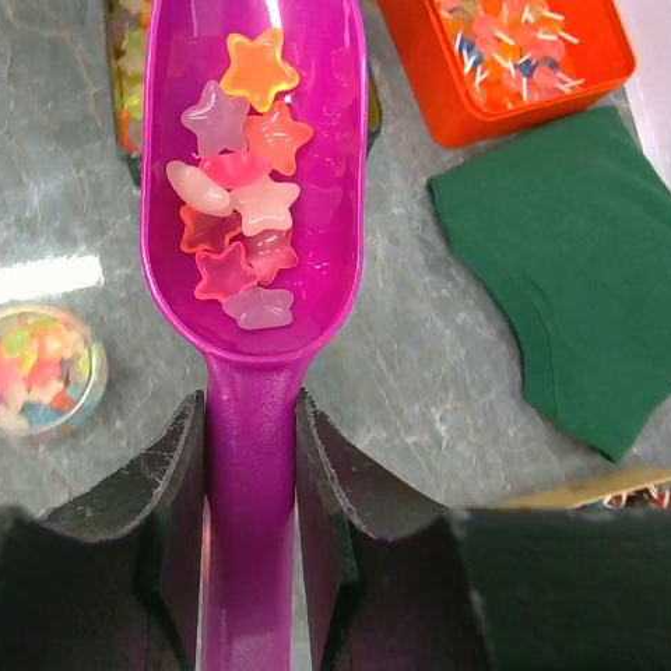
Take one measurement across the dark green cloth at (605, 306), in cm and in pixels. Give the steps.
True size ≈ 27.0 cm
Edge pixels: (522, 135), (655, 408)
Size in the image = √((655 − 522)² + (408 − 135)²) = 304 px
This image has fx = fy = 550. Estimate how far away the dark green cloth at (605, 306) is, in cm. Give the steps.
Distance from the camera = focal length × true size / size in the image = 550 × 27.0 / 304 = 48.8 cm
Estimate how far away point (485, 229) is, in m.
0.459
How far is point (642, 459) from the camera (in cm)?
49.2
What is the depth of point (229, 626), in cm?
13.3
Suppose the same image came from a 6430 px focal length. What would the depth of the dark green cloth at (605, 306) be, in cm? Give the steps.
Distance from the camera = focal length × true size / size in the image = 6430 × 27.0 / 304 = 571.1 cm
